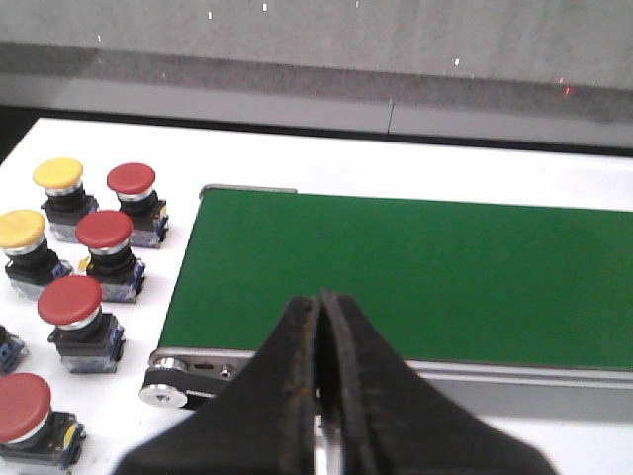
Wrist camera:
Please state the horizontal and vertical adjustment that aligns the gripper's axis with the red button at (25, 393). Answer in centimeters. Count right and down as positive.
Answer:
[-15.6, 11.1]
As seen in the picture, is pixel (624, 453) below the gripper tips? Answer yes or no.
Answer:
Yes.
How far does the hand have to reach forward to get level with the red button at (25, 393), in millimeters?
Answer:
122
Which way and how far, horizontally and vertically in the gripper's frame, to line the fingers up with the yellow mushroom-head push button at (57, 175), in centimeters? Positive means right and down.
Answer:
[-20.3, 3.5]
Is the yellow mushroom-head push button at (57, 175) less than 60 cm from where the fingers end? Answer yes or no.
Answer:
Yes.
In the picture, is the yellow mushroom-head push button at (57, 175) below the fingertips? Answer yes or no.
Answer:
No.
